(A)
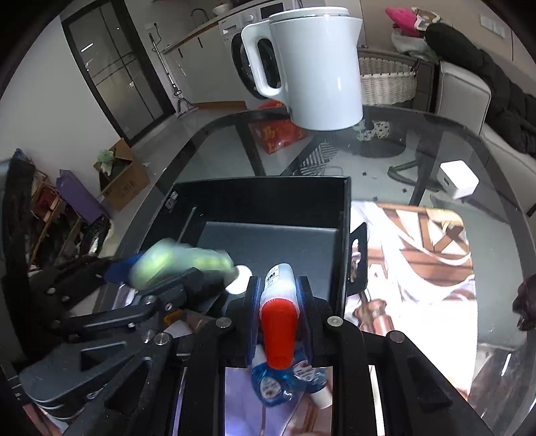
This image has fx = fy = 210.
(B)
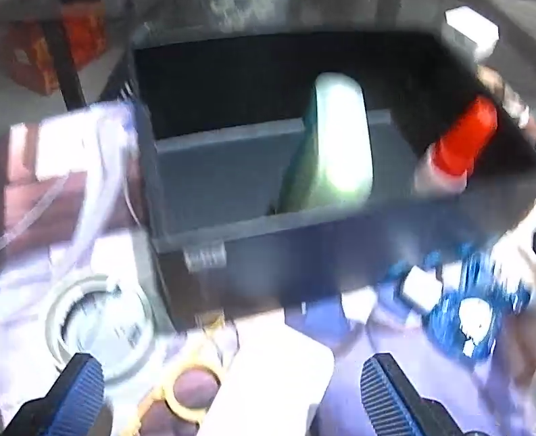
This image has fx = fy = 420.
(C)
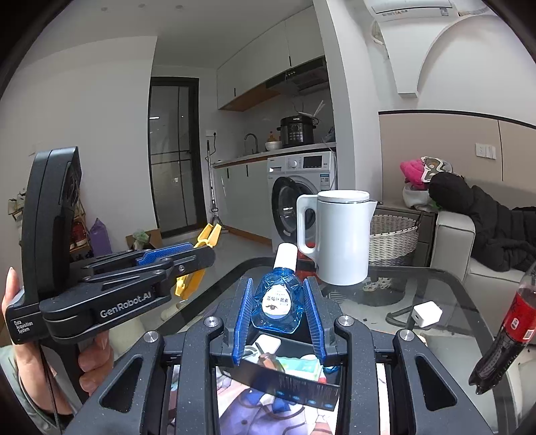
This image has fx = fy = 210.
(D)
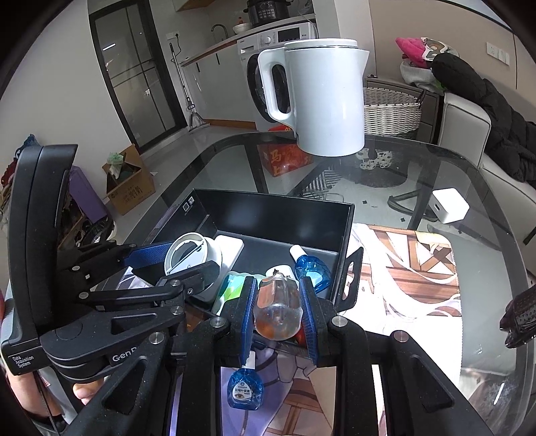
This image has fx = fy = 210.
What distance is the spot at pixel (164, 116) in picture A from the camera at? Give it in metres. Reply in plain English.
It's 1.847 m away.
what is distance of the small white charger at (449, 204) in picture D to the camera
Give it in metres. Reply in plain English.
Maybe 0.207 m.
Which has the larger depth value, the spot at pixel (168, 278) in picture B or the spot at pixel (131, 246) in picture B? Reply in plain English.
The spot at pixel (131, 246) in picture B is further.
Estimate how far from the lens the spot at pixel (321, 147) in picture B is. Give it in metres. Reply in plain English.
It's 0.132 m away.
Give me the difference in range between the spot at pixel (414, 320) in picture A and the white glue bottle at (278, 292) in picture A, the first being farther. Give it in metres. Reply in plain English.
Around 0.032 m, I think.
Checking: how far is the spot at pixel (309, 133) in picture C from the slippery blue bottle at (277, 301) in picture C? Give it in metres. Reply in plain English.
It's about 1.637 m.
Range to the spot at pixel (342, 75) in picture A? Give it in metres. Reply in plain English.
0.240 m.
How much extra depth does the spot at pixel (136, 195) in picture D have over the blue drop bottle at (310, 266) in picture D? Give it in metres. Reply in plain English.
About 0.995 m further away.
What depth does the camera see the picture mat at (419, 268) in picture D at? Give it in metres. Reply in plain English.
It's about 0.184 m away.
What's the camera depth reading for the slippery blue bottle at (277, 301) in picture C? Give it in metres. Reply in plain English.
Around 0.109 m.
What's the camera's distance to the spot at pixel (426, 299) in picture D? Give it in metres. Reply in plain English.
I'd say 0.160 m.
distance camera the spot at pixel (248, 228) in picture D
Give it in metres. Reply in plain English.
Estimated at 0.238 m.
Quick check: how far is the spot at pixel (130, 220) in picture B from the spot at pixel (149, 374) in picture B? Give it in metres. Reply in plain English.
It's about 0.082 m.
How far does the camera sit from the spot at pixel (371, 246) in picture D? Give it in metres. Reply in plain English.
It's roughly 0.216 m from the lens.
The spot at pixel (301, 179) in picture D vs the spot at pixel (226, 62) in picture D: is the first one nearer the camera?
Yes
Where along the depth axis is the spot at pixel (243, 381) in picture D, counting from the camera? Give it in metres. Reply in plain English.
Somewhere near 0.133 m.
